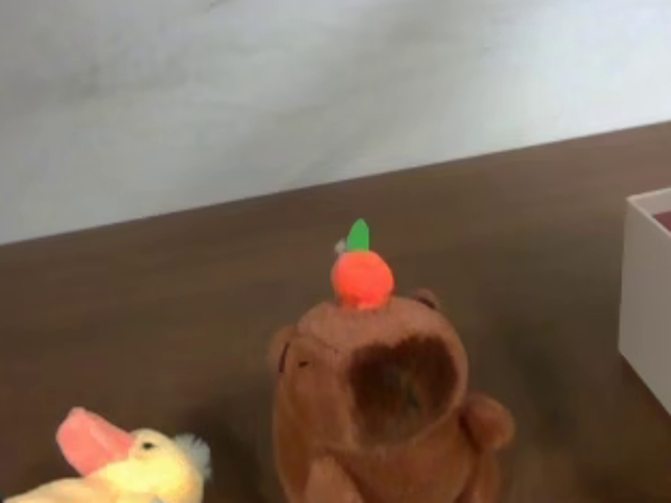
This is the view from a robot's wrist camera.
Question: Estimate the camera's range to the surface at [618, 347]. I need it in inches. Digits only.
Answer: 14.7

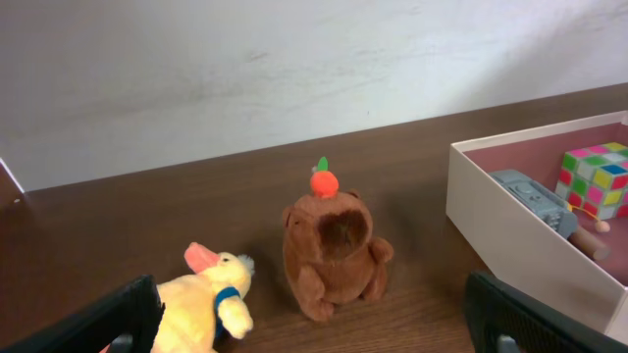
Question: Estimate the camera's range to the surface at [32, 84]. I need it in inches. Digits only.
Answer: 21.2

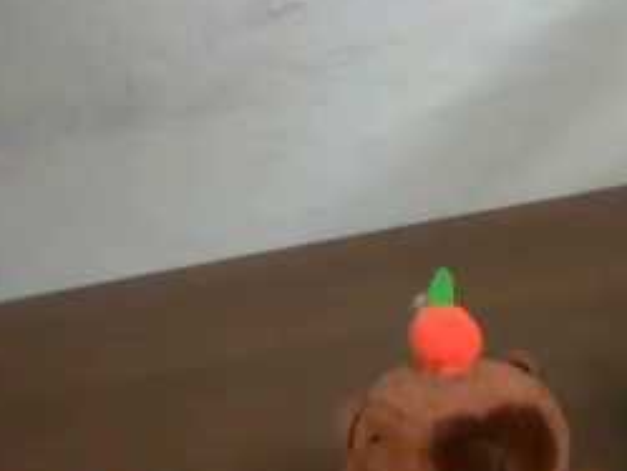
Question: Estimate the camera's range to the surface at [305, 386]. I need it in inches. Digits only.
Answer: 18.0

